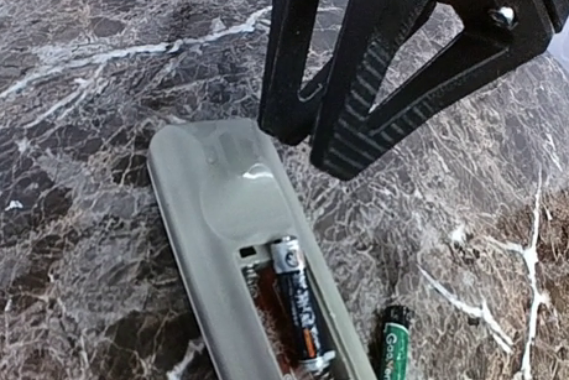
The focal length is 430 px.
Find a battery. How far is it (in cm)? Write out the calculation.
Position in the image: (298, 298)
Edge pixels: (281, 237), (321, 379)
Apparent span = sqrt((321 - 281)^2 + (379 - 237)^2) = 148 px
True span: about 4.7 cm
Distance = focal length * true span / apparent span = 430 * 4.7 / 148 = 13.7 cm
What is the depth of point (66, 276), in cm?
12.6
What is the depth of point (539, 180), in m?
0.279
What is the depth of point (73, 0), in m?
0.177
